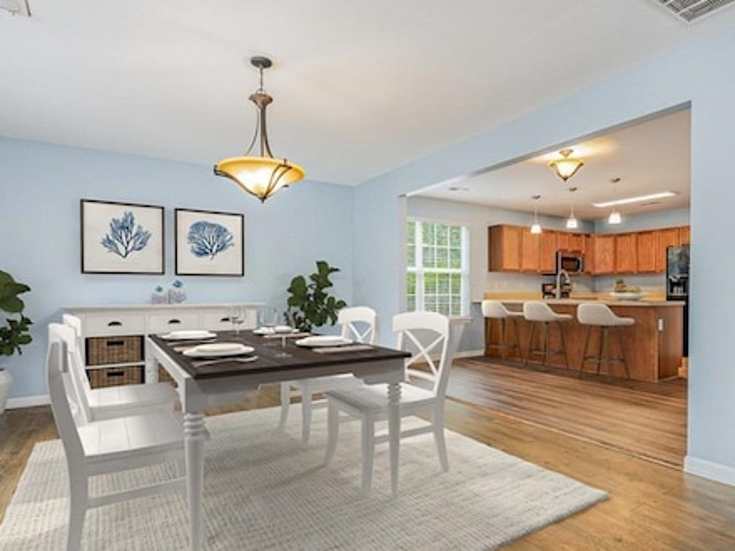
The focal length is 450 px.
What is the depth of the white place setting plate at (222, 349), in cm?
211.5
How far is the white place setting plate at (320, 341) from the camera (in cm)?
251.6
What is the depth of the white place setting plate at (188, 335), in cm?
274.4
